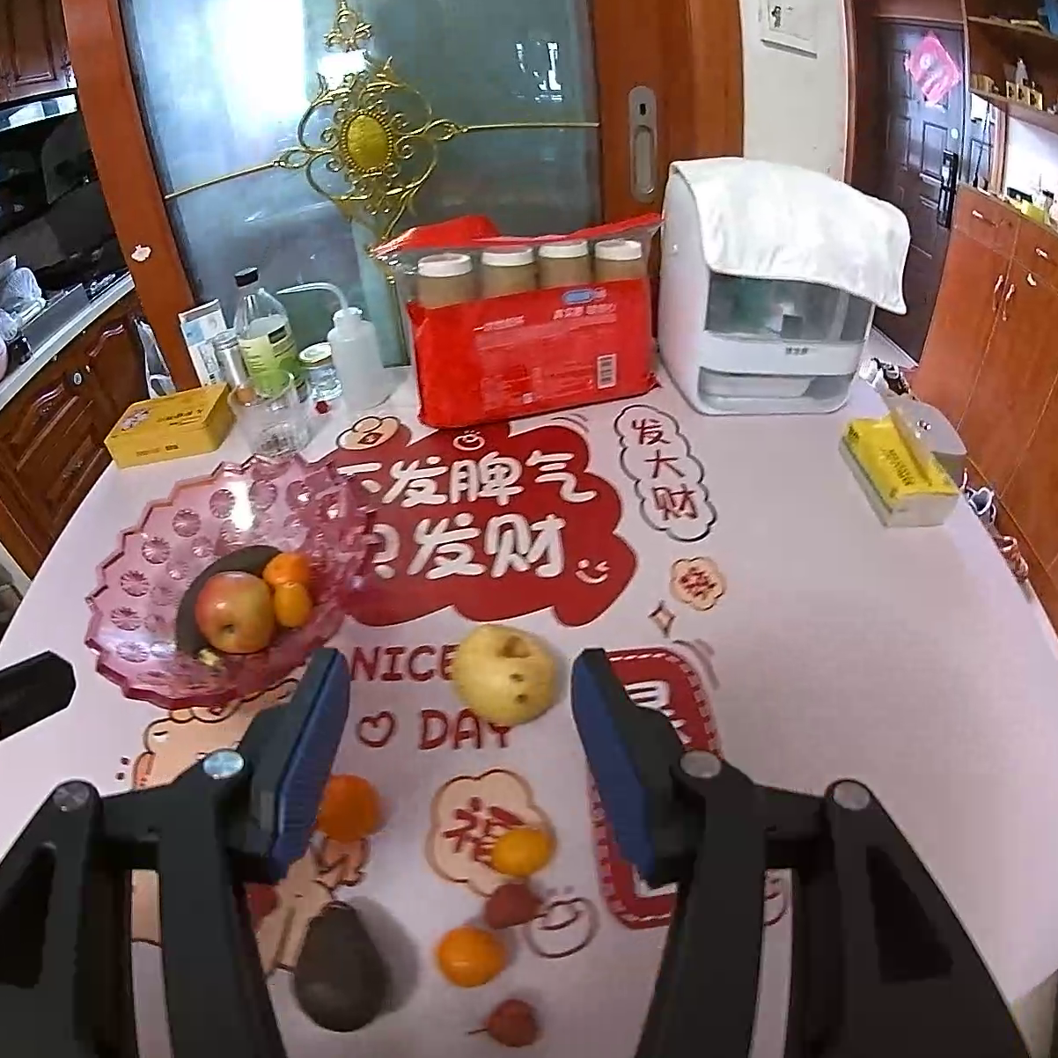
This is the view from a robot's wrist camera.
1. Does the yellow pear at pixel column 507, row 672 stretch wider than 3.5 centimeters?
Yes.
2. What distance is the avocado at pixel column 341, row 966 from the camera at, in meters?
Approximately 0.209 meters.
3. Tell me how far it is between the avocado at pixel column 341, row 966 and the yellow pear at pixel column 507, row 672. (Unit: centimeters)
Approximately 21.0 centimeters.
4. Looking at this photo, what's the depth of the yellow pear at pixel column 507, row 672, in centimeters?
Approximately 33.2 centimeters.
